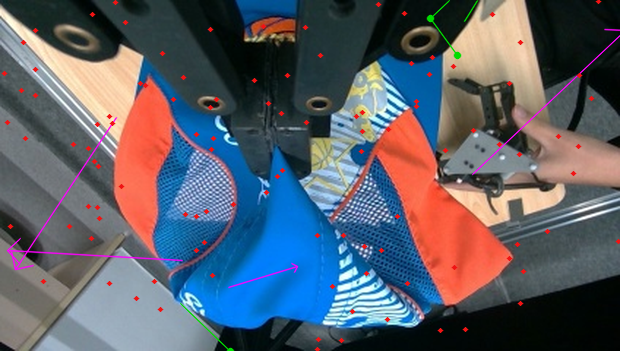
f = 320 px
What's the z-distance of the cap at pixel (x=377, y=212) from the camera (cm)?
Approx. 13.2 centimeters

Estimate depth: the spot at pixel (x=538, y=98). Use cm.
Approx. 42.0 centimeters

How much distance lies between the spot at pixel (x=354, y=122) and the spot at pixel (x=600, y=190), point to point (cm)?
Approx. 148.5 centimeters

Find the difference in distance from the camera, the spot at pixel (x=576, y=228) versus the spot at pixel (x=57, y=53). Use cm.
Approx. 79.6 centimeters

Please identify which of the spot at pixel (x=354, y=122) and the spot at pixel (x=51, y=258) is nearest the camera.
The spot at pixel (x=354, y=122)

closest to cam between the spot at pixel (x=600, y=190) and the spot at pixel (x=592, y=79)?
The spot at pixel (x=592, y=79)

